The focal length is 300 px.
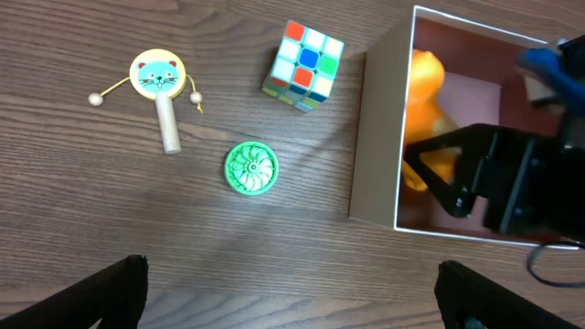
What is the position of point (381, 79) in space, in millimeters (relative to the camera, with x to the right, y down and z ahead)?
(87, -85, 294)

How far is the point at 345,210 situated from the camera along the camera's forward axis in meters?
0.323

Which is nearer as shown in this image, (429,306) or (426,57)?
(426,57)

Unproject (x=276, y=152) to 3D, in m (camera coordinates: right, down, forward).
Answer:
(-0.018, -0.014, 0.311)

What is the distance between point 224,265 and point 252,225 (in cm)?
4.7

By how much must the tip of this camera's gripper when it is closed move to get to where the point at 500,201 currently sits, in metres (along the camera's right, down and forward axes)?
(0.133, -0.011, 0.092)

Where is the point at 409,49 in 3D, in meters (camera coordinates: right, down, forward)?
(0.098, -0.098, 0.250)

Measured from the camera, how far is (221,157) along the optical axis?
11.74 inches

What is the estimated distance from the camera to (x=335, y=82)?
1.086ft

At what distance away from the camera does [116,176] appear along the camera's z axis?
276 mm

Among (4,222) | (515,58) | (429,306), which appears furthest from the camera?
(429,306)

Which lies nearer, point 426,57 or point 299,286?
point 426,57

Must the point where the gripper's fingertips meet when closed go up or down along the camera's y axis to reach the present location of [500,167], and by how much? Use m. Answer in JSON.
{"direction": "up", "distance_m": 0.032}

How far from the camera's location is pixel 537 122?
1.071ft

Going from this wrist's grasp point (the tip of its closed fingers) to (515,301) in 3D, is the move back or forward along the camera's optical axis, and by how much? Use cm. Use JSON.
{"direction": "back", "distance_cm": 2.9}

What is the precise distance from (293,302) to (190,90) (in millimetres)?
239

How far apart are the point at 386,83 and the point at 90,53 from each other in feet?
0.925

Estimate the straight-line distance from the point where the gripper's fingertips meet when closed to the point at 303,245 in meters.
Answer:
0.221

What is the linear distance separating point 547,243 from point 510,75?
197mm

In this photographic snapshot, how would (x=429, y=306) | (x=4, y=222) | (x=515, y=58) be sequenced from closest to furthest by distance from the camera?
(x=4, y=222), (x=515, y=58), (x=429, y=306)

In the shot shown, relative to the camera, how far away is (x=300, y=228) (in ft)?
1.019

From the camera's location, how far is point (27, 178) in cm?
26.1

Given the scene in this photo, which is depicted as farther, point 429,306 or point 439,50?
point 429,306

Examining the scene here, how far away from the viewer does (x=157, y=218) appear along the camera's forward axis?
0.924ft

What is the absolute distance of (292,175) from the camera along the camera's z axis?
1.026 ft

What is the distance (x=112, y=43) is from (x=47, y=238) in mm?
189

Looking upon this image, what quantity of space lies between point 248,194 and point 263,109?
0.301 feet
